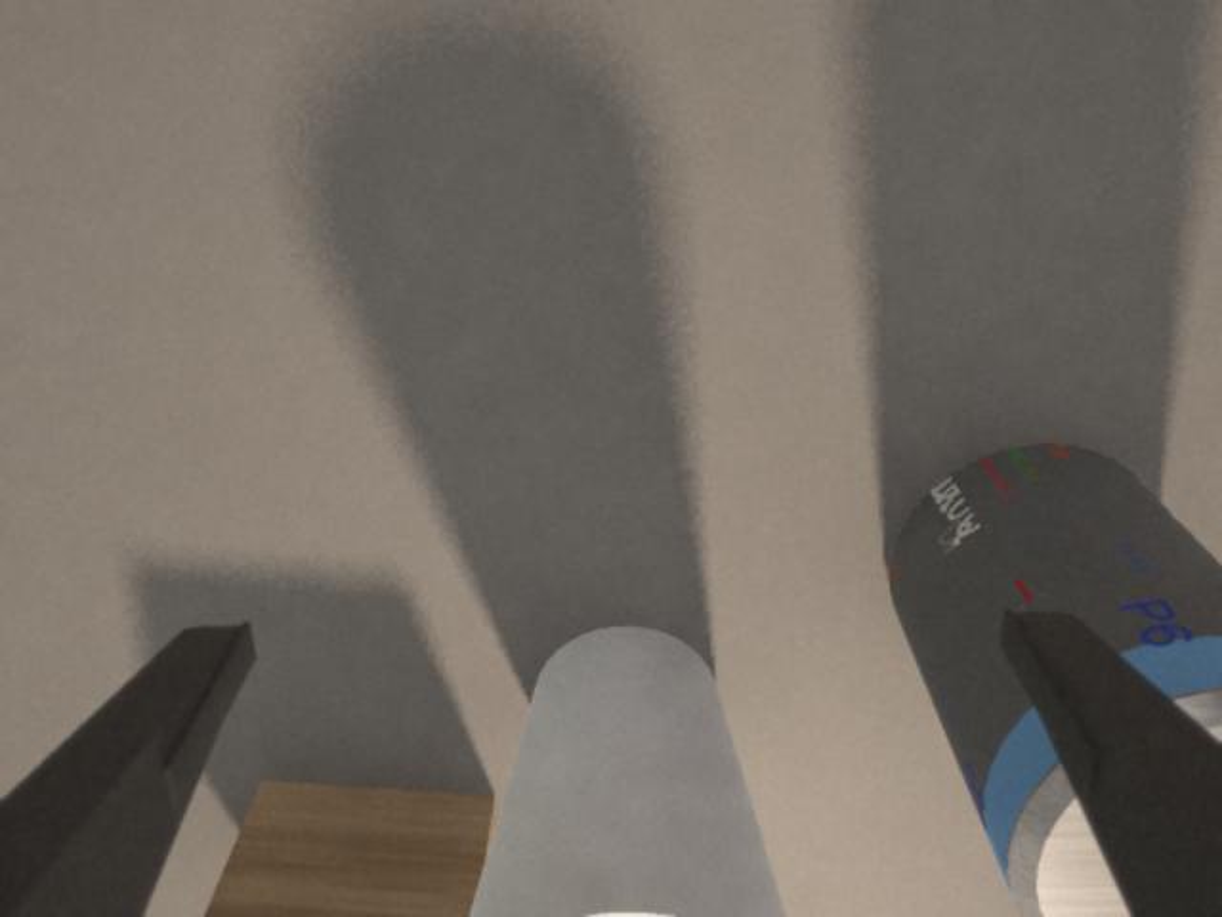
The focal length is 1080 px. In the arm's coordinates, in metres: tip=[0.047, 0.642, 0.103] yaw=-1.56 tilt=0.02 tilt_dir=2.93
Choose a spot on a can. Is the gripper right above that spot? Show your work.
Can: at (1064, 560)
Going straight down, the gripper lands at: (623, 288)
Gap right in the picture ≈ 0.095 m
Gap up in the picture ≈ -0.046 m
Picture right, in the arm's axes = (cos(yaw), sin(yaw)) = (cos(-1.56), sin(-1.56)) = (0.011, -1.000)
Picture up, in the arm's axes = (-sin(yaw), cos(yaw)) = (1.000, 0.011)
Move = gap right * picture right + gap up * picture up = 0.095 * (0.011, -1.000) + (-0.046) * (1.000, 0.011) = (-0.045, -0.096) m
Target = tip + move = (0.047, 0.642) + (-0.045, -0.096) = (0.002, 0.546) m
Length of the move = sqrt((-0.045)^2 + (-0.096)^2) = 0.106 m
Lined up (within 0.02 m)? 0.106 >= 0.02, so no
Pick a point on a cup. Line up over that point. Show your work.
Cup: at (627, 793)
Going straight down, the gripper lands at: (623, 288)
Gap right in the picture ≈ -0.001 m
Gap up in the picture ≈ -0.093 m
Picture right, in the arm's axes = (cos(yaw), sin(yaw)) = (cos(-1.56), sin(-1.56)) = (0.011, -1.000)
Picture up, in the arm's axes = (-sin(yaw), cos(yaw)) = (1.000, 0.011)
Move = gap right * picture right + gap up * picture up = -0.001 * (0.011, -1.000) + (-0.093) * (1.000, 0.011) = (-0.093, 0.000) m
Target = tip + move = (0.047, 0.642) + (-0.093, 0.000) = (-0.046, 0.642) m
Length of the move = sqrt((-0.093)^2 + 0.000^2) = 0.093 m
Lined up before moving (within 0.02 m)? 0.093 >= 0.02, so no
